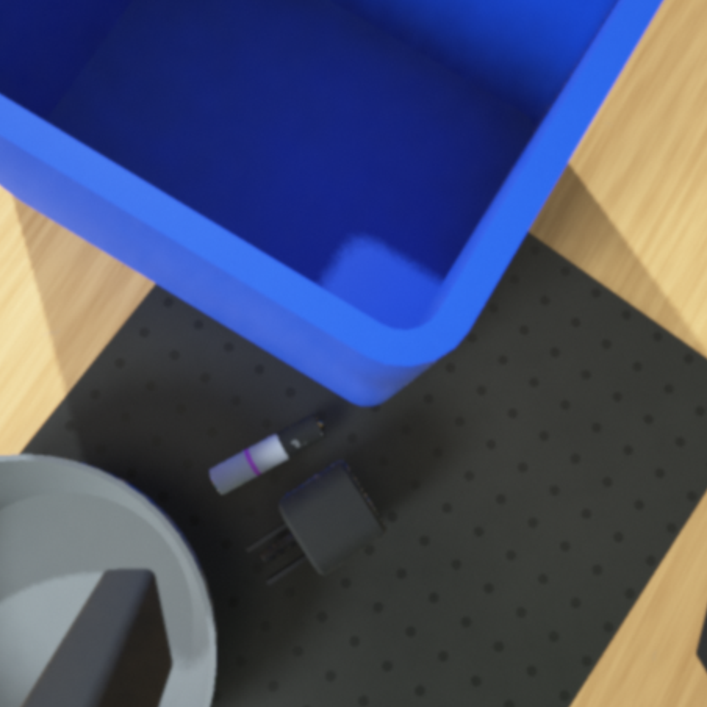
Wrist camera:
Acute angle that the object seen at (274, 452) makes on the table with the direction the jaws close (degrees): 27
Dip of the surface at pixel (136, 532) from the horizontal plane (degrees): 0
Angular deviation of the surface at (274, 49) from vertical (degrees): 90
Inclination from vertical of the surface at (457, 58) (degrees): 0
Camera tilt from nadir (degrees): 8
